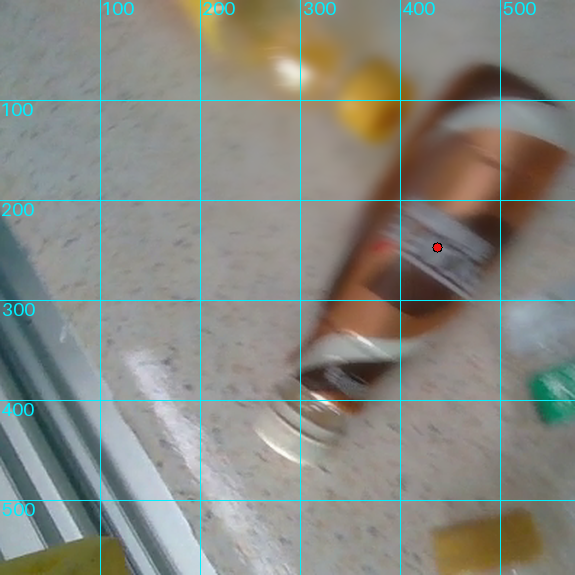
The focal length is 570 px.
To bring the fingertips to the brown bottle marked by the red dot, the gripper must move 25 mm right, 18 mm up and 127 mm forward.
